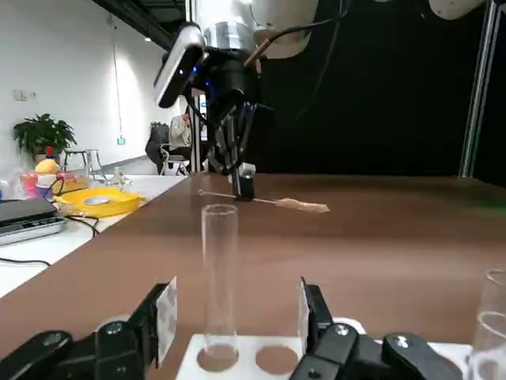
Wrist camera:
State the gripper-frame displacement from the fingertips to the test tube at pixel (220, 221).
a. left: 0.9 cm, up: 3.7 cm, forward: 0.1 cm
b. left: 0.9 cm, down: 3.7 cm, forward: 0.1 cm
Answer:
a
